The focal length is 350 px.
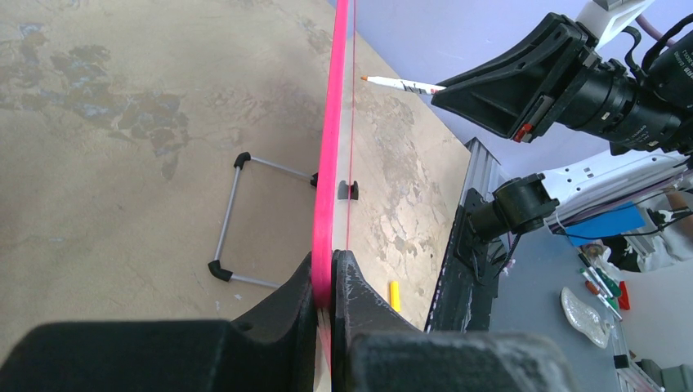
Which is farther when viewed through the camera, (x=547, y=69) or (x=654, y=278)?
(x=654, y=278)

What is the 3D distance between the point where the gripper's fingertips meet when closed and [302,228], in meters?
0.293

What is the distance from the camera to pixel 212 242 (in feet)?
1.177

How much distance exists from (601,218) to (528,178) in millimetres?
434

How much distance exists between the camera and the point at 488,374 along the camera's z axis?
3.2 cm

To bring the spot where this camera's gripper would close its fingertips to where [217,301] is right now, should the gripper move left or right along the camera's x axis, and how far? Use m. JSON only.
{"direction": "left", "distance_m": 0.120}

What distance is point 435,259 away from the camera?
1.869 ft

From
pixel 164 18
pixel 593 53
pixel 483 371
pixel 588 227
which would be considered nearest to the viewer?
pixel 483 371

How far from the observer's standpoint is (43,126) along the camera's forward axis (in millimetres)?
314

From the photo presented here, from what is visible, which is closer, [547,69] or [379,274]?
[547,69]

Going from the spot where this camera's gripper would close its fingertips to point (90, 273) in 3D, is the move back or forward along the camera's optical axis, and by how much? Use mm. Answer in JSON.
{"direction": "forward", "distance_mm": 137}

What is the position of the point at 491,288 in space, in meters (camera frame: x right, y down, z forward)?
(0.245, 0.156, 0.612)

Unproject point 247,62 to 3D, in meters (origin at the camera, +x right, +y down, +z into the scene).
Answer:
(-0.153, -0.201, 0.514)

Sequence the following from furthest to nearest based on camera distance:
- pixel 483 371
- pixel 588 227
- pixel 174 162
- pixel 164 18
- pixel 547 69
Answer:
pixel 588 227 > pixel 164 18 > pixel 174 162 > pixel 547 69 > pixel 483 371

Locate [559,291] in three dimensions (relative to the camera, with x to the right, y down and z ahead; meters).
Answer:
(0.464, 0.206, 0.776)

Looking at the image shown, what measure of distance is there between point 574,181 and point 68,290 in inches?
25.41

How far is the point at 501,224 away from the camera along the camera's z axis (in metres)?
0.606

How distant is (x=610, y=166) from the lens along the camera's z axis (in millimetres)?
538

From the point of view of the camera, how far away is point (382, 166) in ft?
1.967

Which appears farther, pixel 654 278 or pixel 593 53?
pixel 654 278

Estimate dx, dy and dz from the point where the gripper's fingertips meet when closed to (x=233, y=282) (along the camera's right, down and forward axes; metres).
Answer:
(-0.111, 0.059, 0.204)

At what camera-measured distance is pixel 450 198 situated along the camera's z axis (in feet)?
2.256

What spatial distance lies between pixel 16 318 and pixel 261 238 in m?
0.205

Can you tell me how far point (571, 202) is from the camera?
0.759 metres

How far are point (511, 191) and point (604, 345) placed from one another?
0.470 meters

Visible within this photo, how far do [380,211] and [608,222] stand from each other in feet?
2.131

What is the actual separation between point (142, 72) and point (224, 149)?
4.92 inches
